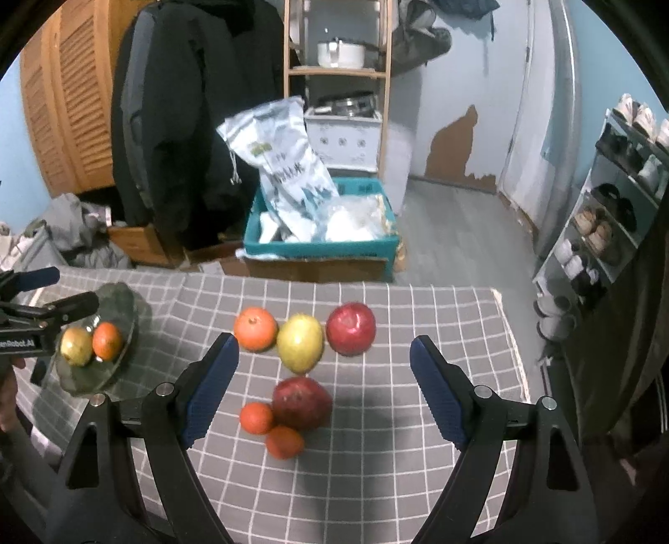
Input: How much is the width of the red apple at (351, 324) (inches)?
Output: Looks like 2.6 inches.
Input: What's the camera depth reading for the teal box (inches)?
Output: The teal box sits about 22.1 inches away.
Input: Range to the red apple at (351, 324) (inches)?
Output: The depth is 13.1 inches.
